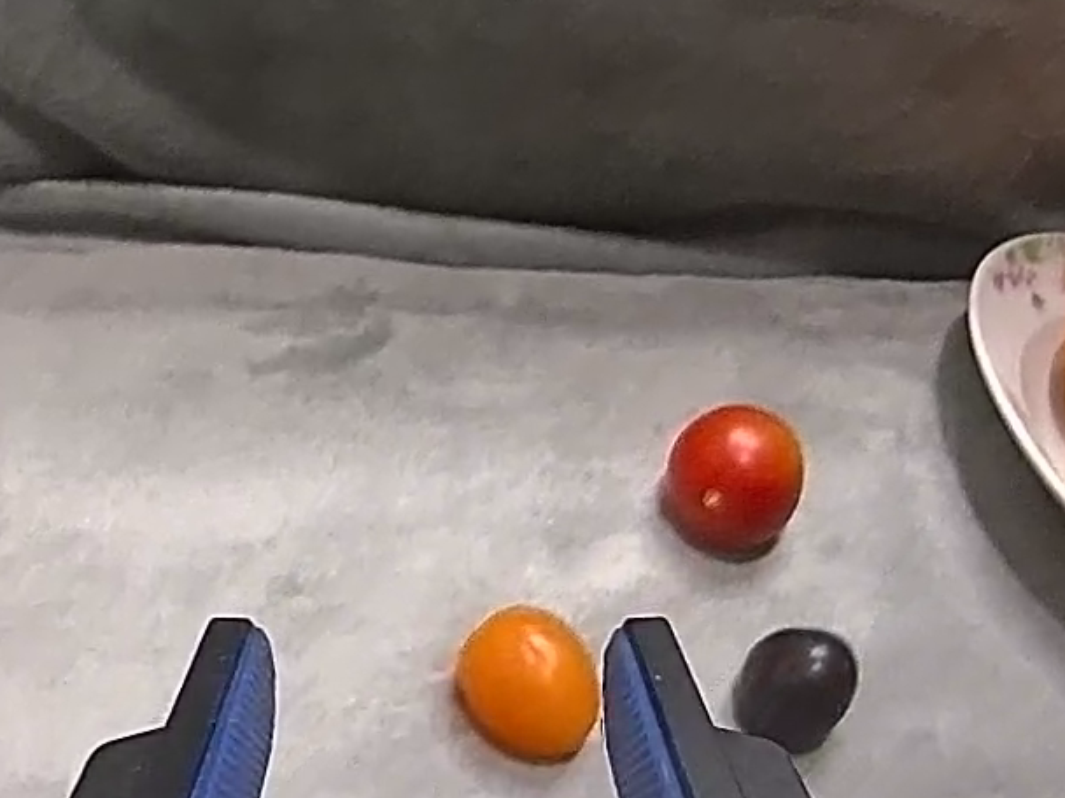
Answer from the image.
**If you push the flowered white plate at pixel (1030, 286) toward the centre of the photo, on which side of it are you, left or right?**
right

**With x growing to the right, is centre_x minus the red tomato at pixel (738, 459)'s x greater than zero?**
no

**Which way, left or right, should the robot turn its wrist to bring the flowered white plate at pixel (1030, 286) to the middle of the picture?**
right

